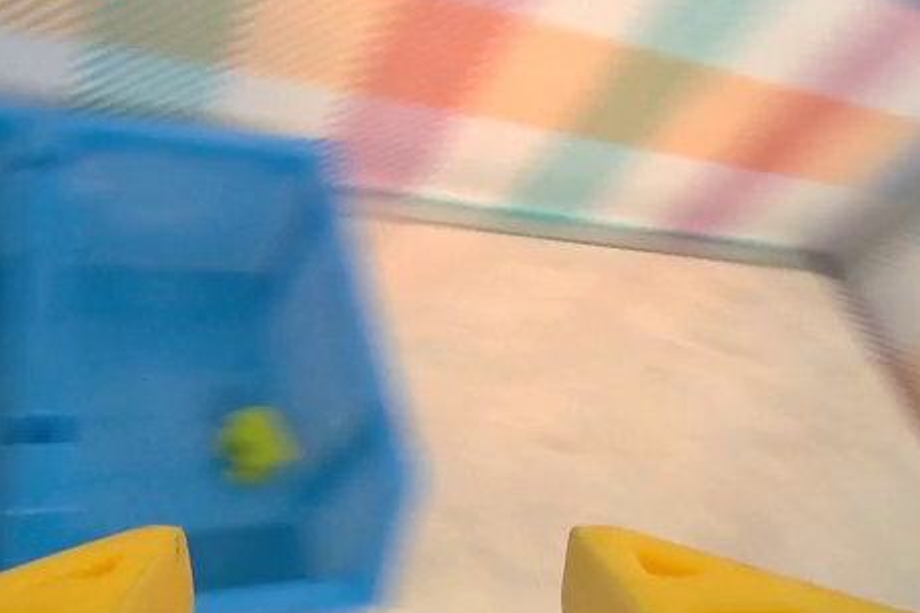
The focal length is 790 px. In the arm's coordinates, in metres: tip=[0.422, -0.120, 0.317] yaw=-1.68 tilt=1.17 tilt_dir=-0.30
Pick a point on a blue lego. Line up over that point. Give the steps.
Blue lego: at (59, 417)
Spot straight below the gripper: below the image
Offset right in the image ≈ -0.040 m
Offset up in the image ≈ 0.112 m
Image right, in the arm's axes = (cos(yaw), sin(yaw)) = (cos(-1.68), sin(-1.68)) = (-0.109, -0.994)
Image up, in the arm's axes = (-sin(yaw), cos(yaw)) = (0.994, -0.109)
Move = offset right · image right + offset up · image up = -0.040 · (-0.109, -0.994) + 0.112 · (0.994, -0.109) = (0.116, 0.028) m
Target = tip + move = (0.422, -0.120) + (0.116, 0.028) = (0.538, -0.092) m
Length of the move = √(0.116² + 0.028²) = 0.119 m
Lined up to begin with (within 0.02 m)? 0.119 ≥ 0.02, so no
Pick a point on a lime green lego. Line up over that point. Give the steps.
Lime green lego: at (255, 439)
Spot straight below the gripper: below the image
Offset right in the image ≈ 0.057 m
Offset up in the image ≈ 0.159 m
Image right, in the arm's axes = (cos(yaw), sin(yaw)) = (cos(-1.68), sin(-1.68)) = (-0.109, -0.994)
Image up, in the arm's axes = (-sin(yaw), cos(yaw)) = (0.994, -0.109)
Move = offset right · image right + offset up · image up = 0.057 · (-0.109, -0.994) + 0.159 · (0.994, -0.109) = (0.152, -0.074) m
Target = tip + move = (0.422, -0.120) + (0.152, -0.074) = (0.574, -0.194) m
Length of the move = √(0.152² + (-0.074)²) = 0.169 m
Lined up to begin with (within 0.02 m)? 0.169 ≥ 0.02, so no
